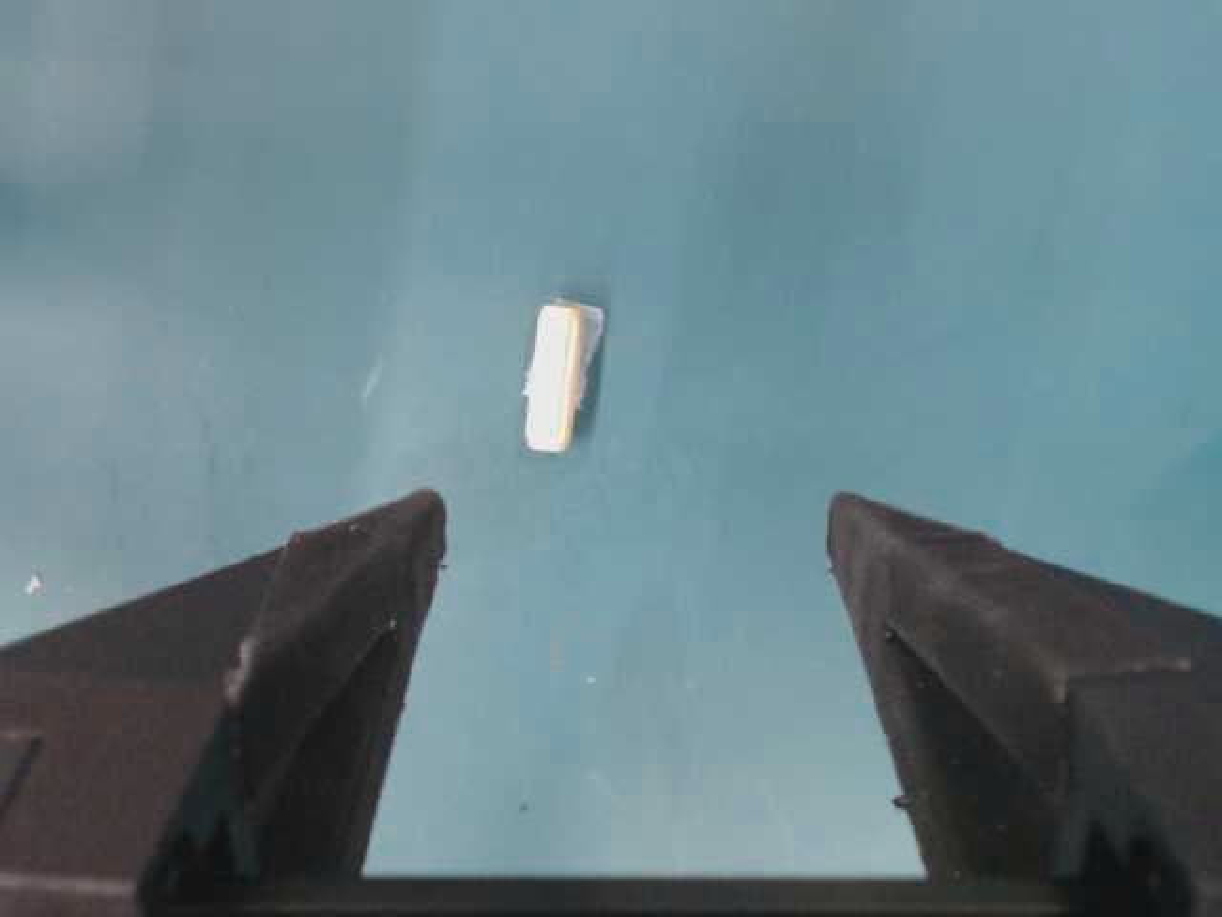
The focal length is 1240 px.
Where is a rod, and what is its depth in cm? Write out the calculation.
Location: (556, 375)
Edge pixels: (541, 452), (576, 300)
Span in the image = √((576 − 541)² + (452 − 300)²) = 156 px
True span ≈ 2.6 cm
Depth = focal length × true span / span in the image = 1240 × 2.6 / 156 = 20.7 cm
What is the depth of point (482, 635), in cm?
21.8
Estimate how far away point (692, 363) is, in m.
0.210
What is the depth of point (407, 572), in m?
0.144
